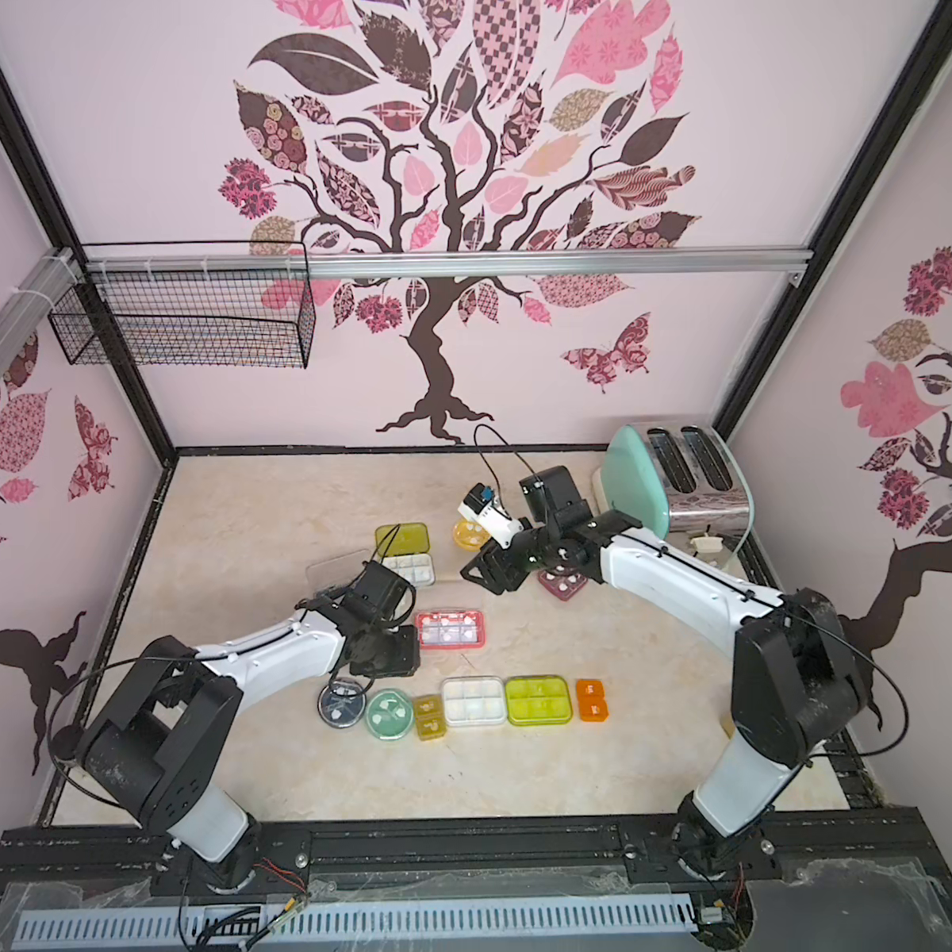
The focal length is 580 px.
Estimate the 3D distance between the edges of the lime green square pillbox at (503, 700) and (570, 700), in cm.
10.2
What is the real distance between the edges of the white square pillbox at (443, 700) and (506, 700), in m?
0.096
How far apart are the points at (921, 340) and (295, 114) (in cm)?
90.2
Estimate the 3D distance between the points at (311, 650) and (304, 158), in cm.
69.9
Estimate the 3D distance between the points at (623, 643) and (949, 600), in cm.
41.6
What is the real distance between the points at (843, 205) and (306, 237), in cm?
82.6
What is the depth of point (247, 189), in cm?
86.9
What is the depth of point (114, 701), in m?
0.468
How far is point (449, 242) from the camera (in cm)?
94.5
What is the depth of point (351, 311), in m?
1.036
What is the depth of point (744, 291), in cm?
103.7
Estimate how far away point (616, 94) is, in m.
0.784
